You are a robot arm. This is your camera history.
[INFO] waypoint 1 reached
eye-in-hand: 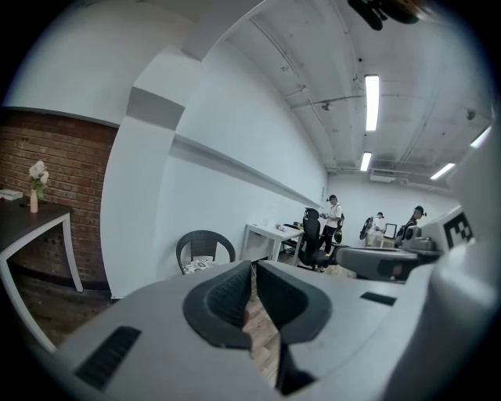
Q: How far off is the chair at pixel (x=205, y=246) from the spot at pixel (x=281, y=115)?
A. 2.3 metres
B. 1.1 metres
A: A.
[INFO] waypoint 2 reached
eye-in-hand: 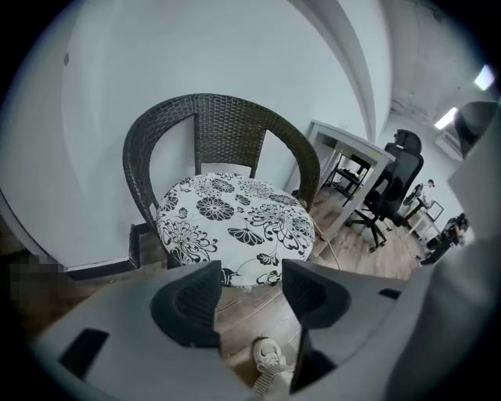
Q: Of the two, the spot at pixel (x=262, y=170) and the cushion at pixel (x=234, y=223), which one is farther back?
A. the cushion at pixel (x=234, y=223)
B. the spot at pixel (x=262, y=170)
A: B.
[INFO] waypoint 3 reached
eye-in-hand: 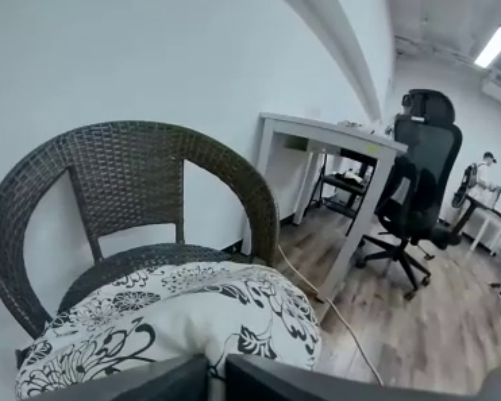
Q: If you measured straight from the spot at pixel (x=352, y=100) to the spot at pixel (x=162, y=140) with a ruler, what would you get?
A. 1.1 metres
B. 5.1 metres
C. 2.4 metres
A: C.
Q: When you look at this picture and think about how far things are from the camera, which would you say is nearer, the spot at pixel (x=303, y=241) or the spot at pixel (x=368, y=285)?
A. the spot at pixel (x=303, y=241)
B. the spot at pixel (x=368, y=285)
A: B.
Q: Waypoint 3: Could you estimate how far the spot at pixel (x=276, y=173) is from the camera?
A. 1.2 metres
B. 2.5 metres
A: A.
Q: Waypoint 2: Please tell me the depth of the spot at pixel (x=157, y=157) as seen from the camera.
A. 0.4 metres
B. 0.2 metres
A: A.
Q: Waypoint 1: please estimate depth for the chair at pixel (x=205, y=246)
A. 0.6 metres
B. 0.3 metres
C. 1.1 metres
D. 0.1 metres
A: C.
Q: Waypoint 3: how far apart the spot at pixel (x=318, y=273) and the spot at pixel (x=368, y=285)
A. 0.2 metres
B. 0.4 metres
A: B.
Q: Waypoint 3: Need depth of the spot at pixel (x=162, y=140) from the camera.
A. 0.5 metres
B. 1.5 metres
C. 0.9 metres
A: A.
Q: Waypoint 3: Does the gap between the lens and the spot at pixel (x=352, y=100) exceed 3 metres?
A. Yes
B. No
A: B.
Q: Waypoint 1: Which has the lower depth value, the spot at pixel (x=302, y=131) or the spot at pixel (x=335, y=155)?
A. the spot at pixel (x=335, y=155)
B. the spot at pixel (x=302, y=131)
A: B.
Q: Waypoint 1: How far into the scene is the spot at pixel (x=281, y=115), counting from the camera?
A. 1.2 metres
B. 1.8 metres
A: B.
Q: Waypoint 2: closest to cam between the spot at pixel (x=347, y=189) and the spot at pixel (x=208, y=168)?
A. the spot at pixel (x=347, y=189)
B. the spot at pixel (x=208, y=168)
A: B.
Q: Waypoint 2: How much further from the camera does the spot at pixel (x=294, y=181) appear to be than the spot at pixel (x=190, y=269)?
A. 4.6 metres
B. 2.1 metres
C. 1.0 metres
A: C.
